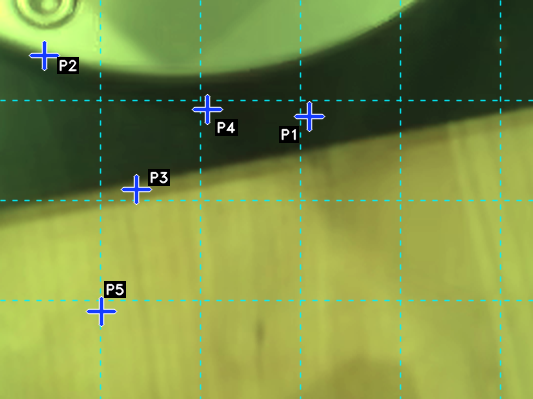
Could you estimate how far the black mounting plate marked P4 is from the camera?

179 mm

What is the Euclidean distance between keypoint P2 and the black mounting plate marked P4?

25 mm

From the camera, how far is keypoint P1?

180 mm

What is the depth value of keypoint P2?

170 mm

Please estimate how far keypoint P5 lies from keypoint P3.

19 mm

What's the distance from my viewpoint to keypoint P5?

180 mm

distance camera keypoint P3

182 mm

